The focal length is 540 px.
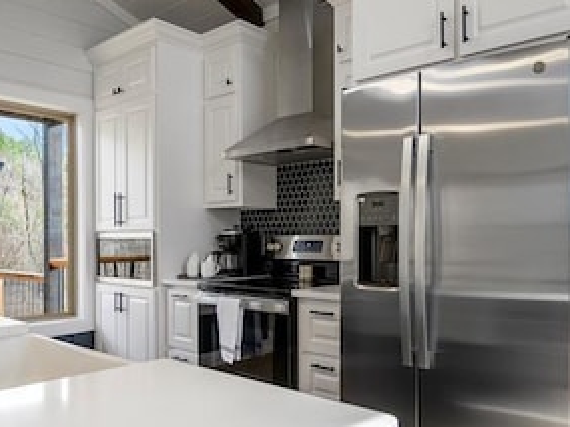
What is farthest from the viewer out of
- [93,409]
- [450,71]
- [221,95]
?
[221,95]

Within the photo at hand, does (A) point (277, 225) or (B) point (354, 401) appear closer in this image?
(B) point (354, 401)

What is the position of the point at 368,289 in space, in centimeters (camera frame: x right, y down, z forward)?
(35, 32, 218)

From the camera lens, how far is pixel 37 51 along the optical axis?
399 cm

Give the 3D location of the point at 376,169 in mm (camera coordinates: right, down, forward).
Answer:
(379, -174, 2173)

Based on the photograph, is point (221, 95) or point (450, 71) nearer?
point (450, 71)

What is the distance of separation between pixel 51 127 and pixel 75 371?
318 cm

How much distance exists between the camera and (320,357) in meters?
2.65

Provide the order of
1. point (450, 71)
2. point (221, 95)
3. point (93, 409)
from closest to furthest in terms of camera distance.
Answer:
point (93, 409) → point (450, 71) → point (221, 95)

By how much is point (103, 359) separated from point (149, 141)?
257 centimetres

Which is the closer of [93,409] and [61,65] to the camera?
[93,409]

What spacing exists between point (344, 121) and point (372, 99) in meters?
0.16

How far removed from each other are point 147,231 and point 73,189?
31.5 inches

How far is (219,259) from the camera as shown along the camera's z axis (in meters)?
3.76

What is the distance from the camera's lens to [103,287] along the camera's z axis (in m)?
4.05

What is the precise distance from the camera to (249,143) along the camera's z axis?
3.39 metres

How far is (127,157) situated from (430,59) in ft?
8.06

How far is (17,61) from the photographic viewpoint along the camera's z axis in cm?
390

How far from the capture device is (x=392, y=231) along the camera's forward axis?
2184 millimetres

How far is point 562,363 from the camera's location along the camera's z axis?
1617 mm

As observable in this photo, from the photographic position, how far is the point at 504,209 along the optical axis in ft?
5.81

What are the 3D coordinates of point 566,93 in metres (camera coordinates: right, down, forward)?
(0.90, -0.38, 1.66)

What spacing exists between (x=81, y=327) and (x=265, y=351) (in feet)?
5.84
